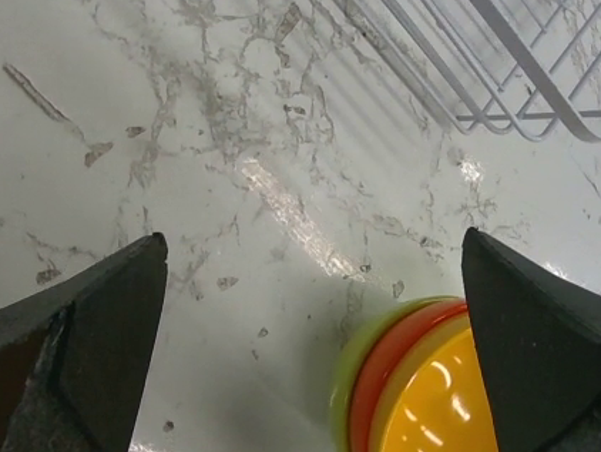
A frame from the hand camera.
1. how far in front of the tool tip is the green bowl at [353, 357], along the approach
Approx. 0.021 m.
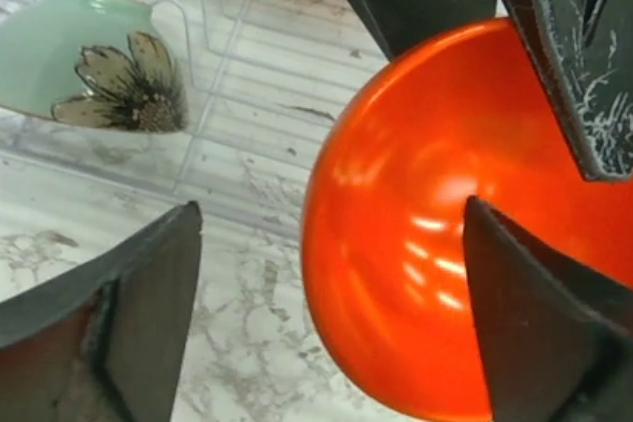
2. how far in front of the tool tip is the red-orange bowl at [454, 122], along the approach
Approx. 0.035 m.
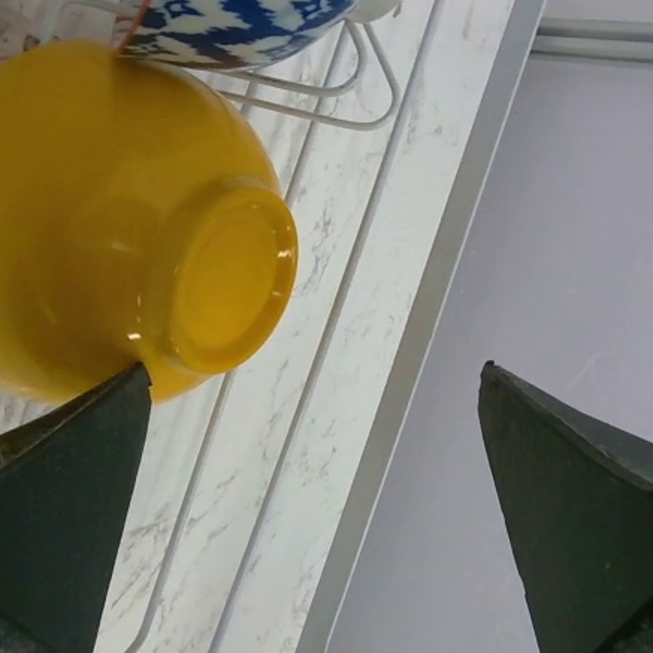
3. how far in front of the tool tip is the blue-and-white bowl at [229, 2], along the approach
Approx. 0.031 m.
